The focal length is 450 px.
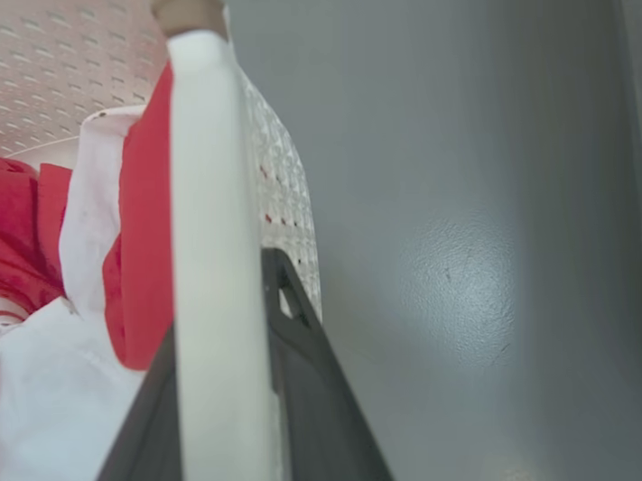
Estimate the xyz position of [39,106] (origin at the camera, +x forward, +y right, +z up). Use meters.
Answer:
(0.185, -0.133, 0.064)

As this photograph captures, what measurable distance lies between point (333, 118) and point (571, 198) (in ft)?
0.46

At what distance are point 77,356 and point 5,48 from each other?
127 millimetres

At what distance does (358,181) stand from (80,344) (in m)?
0.18

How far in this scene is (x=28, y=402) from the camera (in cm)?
15.6

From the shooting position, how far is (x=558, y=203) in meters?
0.28

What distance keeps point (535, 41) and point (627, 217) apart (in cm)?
11.7

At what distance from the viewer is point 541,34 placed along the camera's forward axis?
0.967ft

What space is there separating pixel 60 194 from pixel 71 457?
0.362 ft

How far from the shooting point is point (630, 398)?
0.904 feet

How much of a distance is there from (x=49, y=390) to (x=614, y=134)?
32.6cm

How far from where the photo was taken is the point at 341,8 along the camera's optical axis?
30.8cm

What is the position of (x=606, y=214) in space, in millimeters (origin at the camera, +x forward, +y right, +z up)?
(276, 156, 15)

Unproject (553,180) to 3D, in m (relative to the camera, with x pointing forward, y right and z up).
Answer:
(0.276, 0.129, 0.034)

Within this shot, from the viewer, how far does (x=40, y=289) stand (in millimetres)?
170

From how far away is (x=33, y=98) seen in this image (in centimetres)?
18.0

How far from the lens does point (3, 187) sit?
0.560 feet

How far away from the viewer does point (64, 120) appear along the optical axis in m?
0.20
